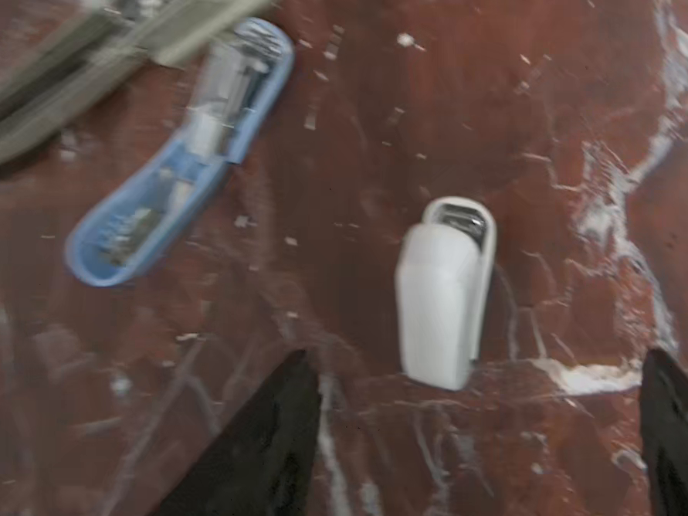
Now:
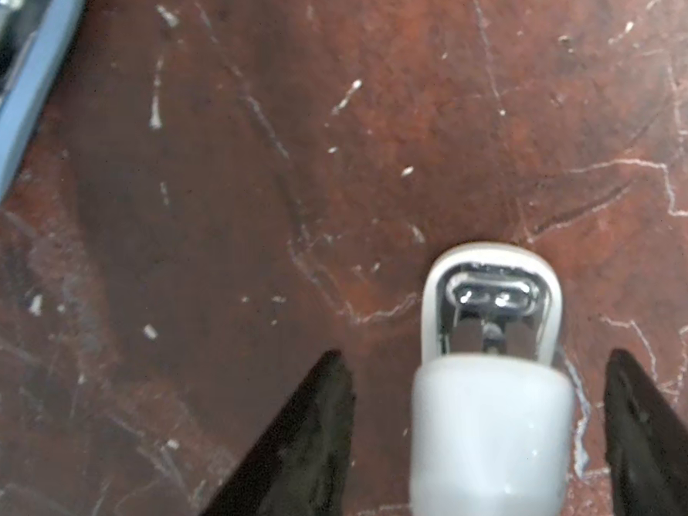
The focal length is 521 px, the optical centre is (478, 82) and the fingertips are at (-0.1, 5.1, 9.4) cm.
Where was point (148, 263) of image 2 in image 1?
[297, 202]
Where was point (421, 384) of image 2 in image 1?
[409, 236]
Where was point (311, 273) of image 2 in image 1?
[372, 211]
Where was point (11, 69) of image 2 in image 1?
[256, 97]
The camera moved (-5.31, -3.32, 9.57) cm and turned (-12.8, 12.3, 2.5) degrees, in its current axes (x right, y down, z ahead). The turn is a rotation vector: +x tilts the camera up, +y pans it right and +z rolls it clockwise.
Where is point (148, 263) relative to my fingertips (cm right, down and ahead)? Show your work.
Same point in image 1: (297, 202)
Lens distortion: small
Without the rotation = (297, 202) rotated by (12.8, -12.3, -2.5) degrees = (170, 100)
Disparity in y = 100 − 263 = -163 px
Pixels from centre = 100 − 82 = 18 px
Depth = (focal length × move down − pixels from centre × move ahead) ÷ disparity = (521 × (-3.32) − 18 × 9.57) ÷ (-163) = (-1729.72 − 172.26) ÷ (-163) = -1901.98 ÷ (-163) = 11.7 cm
Right of the camera ≈ -7.4 cm
Down from the camera ≈ 3.8 cm
Offset = (right, down, depth) − fingertips = (-7.4, 3.8, 11.7) − (-0.1, 5.1, 9.4) = (-7.3, -1.3, 2.3) cm
Would closing now pinch that exact spot? no
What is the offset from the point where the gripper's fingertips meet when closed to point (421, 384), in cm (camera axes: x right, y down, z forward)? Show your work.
Same point in image 1: (409, 236)
Lens distortion: small
Without the rotation = (409, 236) rotated by (12.8, -12.3, -2.5) degrees = (300, 125)
Disparity in y = 125 − 384 = -259 px
Pixels from centre = 125 − 82 = 43 px
Depth = (focal length × move down − pixels from centre × move ahead) ÷ disparity = (521 × (-3.32) − 43 × 9.57) ÷ (-259) = (-1729.72 − 411.51) ÷ (-259) = -2141.23 ÷ (-259) = 8.3 cm
Right of the camera ≈ -0.9 cm
Down from the camera ≈ 4.5 cm
Offset = (right, down, depth) − fingertips = (-0.9, 4.5, 8.3) − (-0.1, 5.1, 9.4) = (-0.8, -0.6, -1.1) cm
Would closing now pinch that exact spot? maybe
